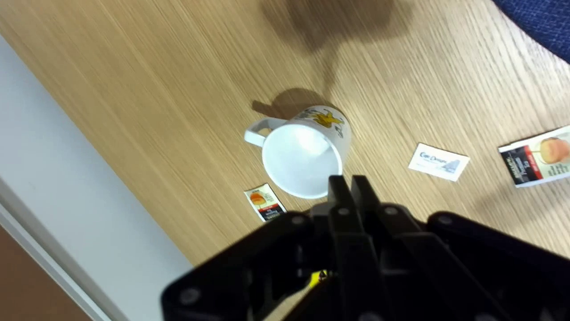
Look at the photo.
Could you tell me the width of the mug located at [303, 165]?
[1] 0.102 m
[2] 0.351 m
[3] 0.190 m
[1]
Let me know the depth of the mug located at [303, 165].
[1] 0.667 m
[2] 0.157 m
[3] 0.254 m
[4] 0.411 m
[4]
